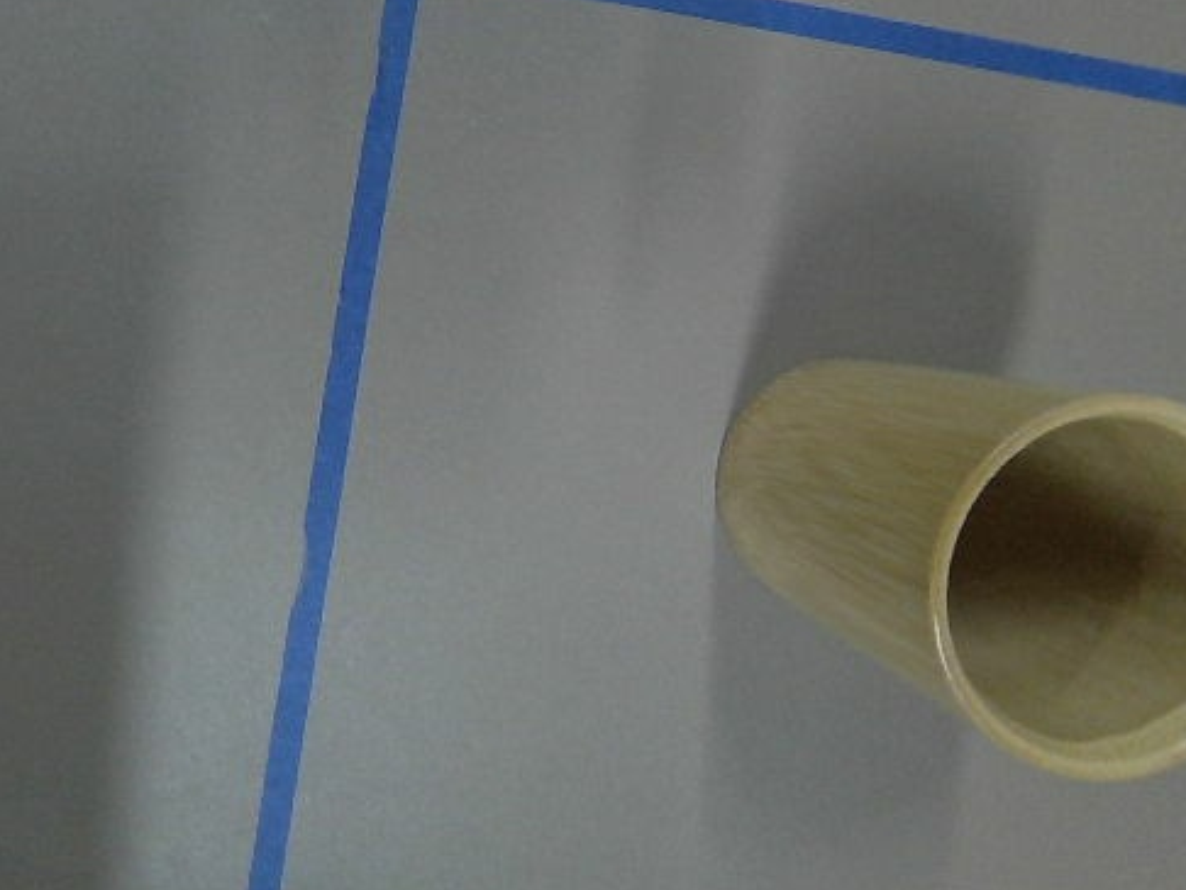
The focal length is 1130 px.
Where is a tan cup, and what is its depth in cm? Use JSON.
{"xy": [996, 535], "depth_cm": 33.2}
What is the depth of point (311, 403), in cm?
34.9
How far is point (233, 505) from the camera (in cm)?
34.9
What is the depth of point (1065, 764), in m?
0.24
